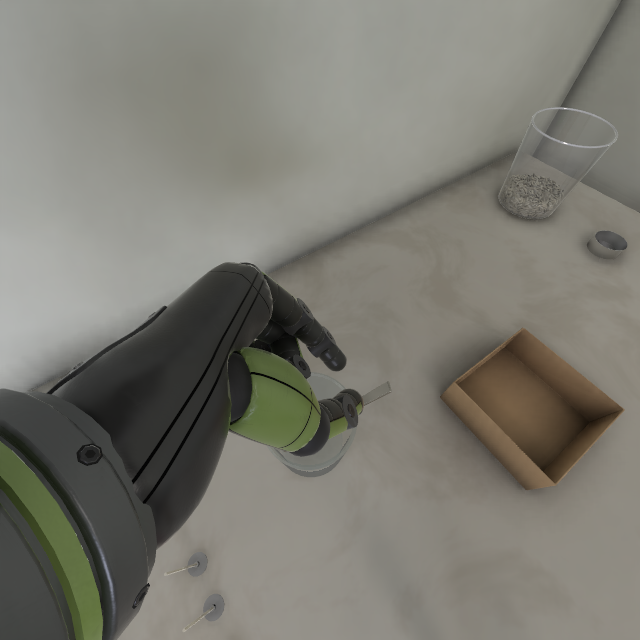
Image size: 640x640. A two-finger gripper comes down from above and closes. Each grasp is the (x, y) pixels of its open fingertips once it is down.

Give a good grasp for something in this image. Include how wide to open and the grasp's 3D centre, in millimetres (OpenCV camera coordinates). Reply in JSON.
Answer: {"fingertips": [[547, 433], [587, 472]], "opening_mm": 38, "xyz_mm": [216, 116, 275]}

